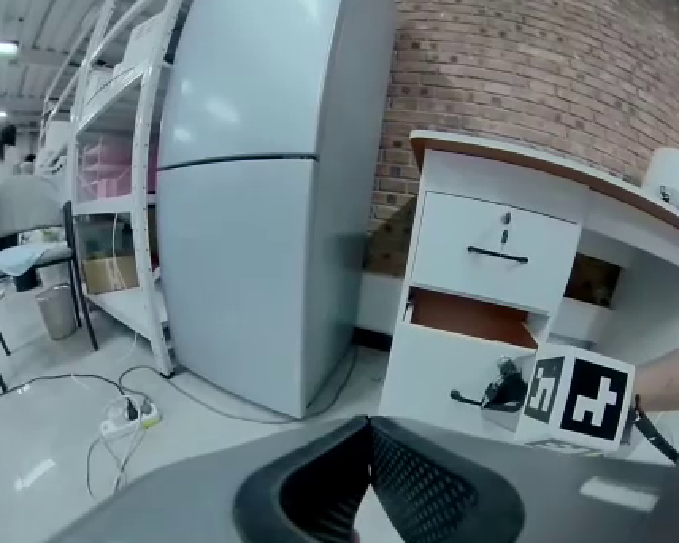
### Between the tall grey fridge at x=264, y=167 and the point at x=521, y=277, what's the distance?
55.2 centimeters

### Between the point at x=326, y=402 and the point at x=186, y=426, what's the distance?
43.8 centimeters

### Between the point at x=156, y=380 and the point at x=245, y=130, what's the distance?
85.4 centimeters

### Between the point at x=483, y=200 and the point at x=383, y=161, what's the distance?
67.9 centimeters

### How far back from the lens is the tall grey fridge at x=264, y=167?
47.8 centimeters

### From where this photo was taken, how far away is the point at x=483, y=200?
40.1 centimeters

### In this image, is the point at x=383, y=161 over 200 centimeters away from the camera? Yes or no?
no

